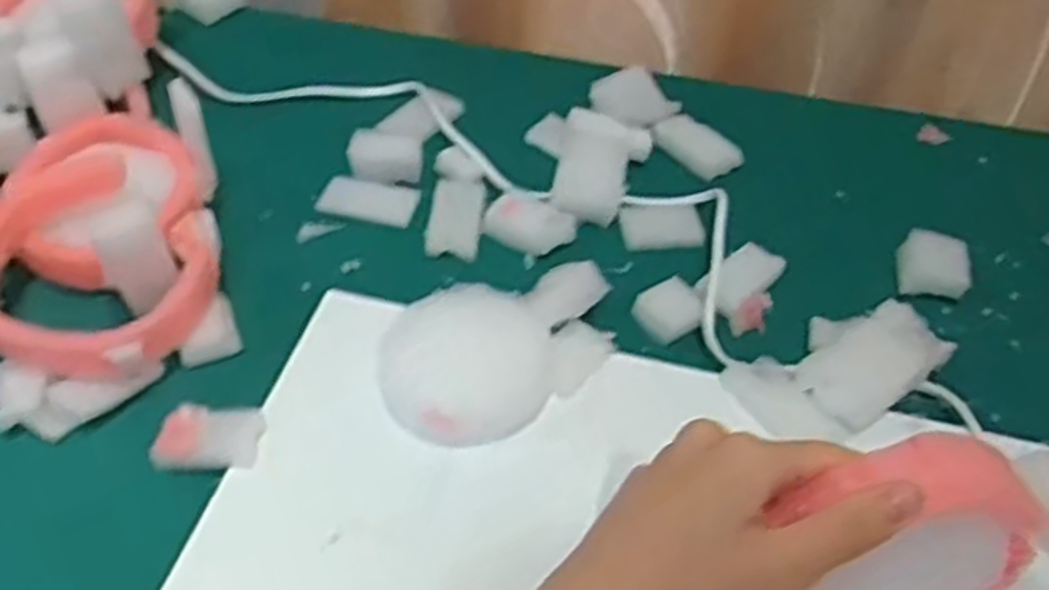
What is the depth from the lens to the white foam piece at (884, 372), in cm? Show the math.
Edge pixels: (813, 400), (914, 308)
True size parallel to the image plane ≈ 6.7 cm
Size in the image = √((914 − 813)² + (400 − 308)²) = 137 px
Focal length ≈ 1000 px
Depth = focal length × true size / size in the image = 1000 × 6.7 / 137 = 48.9 cm
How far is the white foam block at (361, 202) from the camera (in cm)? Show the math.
Edge pixels: (322, 191), (415, 210)
True size parallel to the image plane ≈ 5.5 cm
Size in the image = √((415 − 322)² + (210 − 191)²) = 95 px
Depth = focal length × true size / size in the image = 1000 × 5.5 / 95 = 57.9 cm
